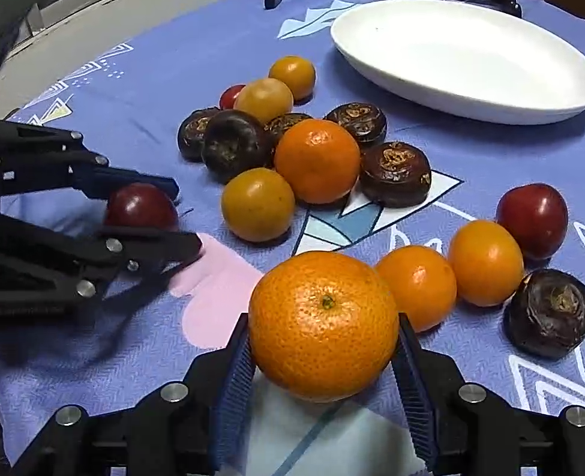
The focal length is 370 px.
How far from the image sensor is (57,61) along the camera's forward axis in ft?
3.195

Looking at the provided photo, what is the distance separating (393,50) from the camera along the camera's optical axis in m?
0.315

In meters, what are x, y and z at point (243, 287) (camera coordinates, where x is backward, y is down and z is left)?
(-0.173, 0.024, 0.023)

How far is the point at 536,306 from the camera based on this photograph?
0.126 metres

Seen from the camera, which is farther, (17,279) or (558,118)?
(558,118)

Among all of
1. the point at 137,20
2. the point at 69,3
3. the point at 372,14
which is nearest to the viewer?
the point at 372,14

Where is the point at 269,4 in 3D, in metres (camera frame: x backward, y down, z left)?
(-0.478, -0.351, 0.043)

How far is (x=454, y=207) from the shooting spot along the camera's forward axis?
19.1 centimetres

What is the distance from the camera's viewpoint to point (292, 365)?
94 millimetres

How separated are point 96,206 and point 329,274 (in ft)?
0.639

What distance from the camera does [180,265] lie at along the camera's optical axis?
0.611 feet

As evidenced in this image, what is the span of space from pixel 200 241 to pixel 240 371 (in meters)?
0.098

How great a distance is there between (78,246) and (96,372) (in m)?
0.064

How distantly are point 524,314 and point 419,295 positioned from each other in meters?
0.049

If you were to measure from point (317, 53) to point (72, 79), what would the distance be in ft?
1.064

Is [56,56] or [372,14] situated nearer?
[372,14]

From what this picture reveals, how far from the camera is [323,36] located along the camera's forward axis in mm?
368

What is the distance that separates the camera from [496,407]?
0.208 feet

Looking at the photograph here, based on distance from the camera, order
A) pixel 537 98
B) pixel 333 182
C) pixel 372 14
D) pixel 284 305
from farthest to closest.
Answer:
pixel 372 14, pixel 537 98, pixel 333 182, pixel 284 305

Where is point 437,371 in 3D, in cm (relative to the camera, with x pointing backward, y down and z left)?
(-8.1, 3.3, -3.5)

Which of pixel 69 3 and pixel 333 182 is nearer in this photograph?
pixel 333 182

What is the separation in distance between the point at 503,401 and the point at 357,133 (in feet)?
0.597

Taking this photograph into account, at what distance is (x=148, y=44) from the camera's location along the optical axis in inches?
16.99
